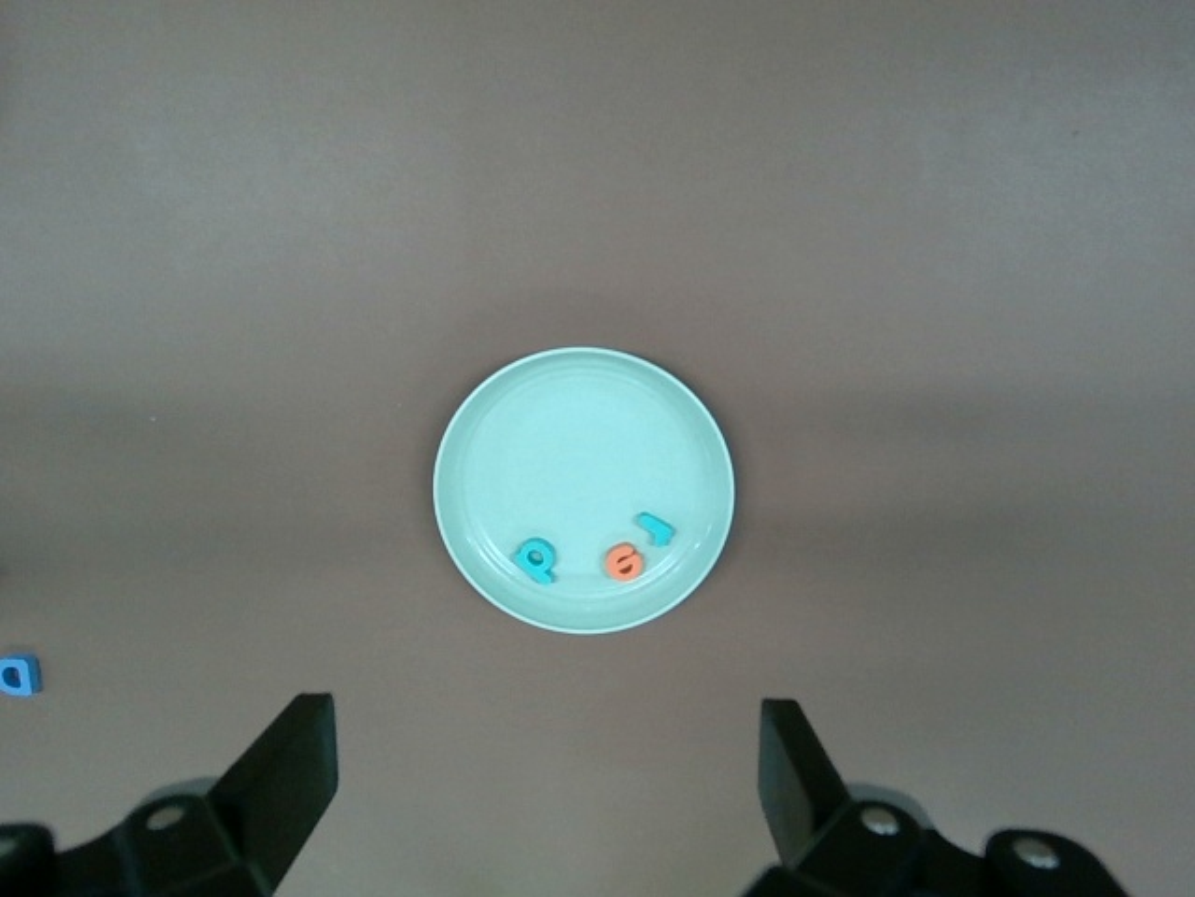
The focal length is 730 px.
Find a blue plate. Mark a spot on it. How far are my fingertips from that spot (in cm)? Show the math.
Where the fingertips would meet: pixel (554, 714), depth ≈ 16.4 cm
Blue plate: pixel (583, 490), depth ≈ 49.6 cm
Forward = object depth - fingertip depth = 49.6 - 16.4 = 33.2 cm
Right of the fingertips ≈ -0.2 cm
Down from the fingertips ≈ -3.3 cm
Total distance = √(forward² + right² + down²) = √(33.2² + (-0.2)² + (-3.3)²) = 33.4 cm
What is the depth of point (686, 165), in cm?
44.4
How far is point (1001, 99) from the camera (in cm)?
43.0
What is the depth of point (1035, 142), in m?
0.435
